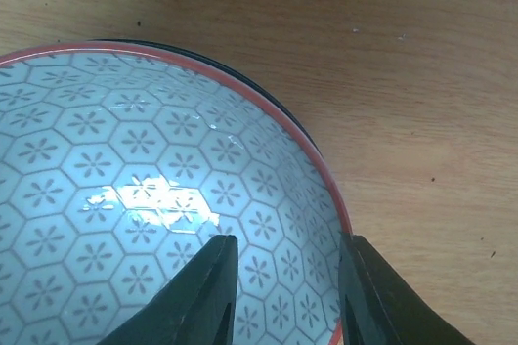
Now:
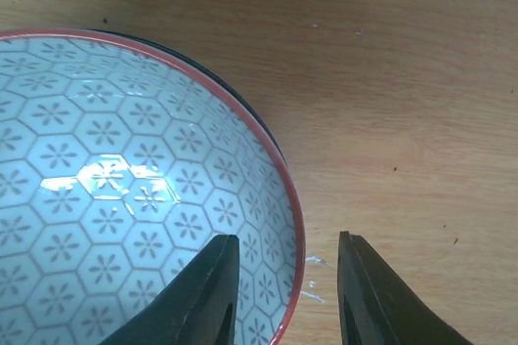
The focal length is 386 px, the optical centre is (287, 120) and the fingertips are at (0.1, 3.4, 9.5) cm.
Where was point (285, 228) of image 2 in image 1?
[334, 251]
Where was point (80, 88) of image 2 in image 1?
[118, 98]
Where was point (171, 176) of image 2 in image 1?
[206, 187]
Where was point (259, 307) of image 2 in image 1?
[301, 329]
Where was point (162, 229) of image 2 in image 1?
[196, 240]
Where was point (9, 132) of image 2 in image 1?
[45, 142]
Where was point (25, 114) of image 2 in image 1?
[62, 124]
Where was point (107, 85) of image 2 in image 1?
[145, 95]
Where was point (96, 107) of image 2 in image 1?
[132, 116]
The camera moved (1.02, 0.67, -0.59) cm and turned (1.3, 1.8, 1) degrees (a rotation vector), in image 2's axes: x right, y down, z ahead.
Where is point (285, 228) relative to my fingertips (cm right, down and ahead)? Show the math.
In image 1: (334, 251)
Lens distortion: small
Without the rotation = (334, 251) rotated by (-1.3, -1.8, -1) degrees = (324, 260)
Disparity in x = 324 - 285 = 39 px
Pixels from centre = 324 - 287 = 37 px
Depth = (focal length * move right - pixels from centre * move ahead) / disparity = (386 * 1.02 - 37 * (-0.59)) / 39 = (393.72 - (-21.83)) / 39 = 415.55 / 39 = 10.7 cm
Right of the camera = (x - centre x) * depth / focal length = (285 - 287) * 10.7 / 386 = -0.1 cm
Down from the camera = (y - centre y) * depth / focal length = (228 - 120) * 10.7 / 386 = 3.0 cm
Offset = (right, down, depth) - fingertips = (-0.1, 3.0, 10.7) - (0.1, 3.4, 9.5) = (-0.2, -0.4, 1.2) cm
If I closed now, would that point be between the fingertips? maybe
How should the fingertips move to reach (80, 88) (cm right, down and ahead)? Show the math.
In image 1: (118, 98)
Lens distortion: small
Without the rotation = (118, 98) rotated by (-1.3, -1.8, -1) degrees = (103, 110)
Disparity in x = 103 - 80 = 23 px
Pixels from centre = 103 - 287 = -184 px
Depth = (focal length * move right - pixels from centre * move ahead) / disparity = (386 * 1.02 - (-184) * (-0.59)) / 23 = (393.72 - 108.56) / 23 = 285.16 / 23 = 12.4 cm
Right of the camera = (x - centre x) * depth / focal length = (80 - 287) * 12.4 / 386 = -6.6 cm
Down from the camera = (y - centre y) * depth / focal length = (88 - 120) * 12.4 / 386 = -1.0 cm
Offset = (right, down, depth) - fingertips = (-6.6, -1.0, 12.4) - (0.1, 3.4, 9.5) = (-6.7, -4.4, 2.9) cm
If I closed now, would that point be between the fingertips? no
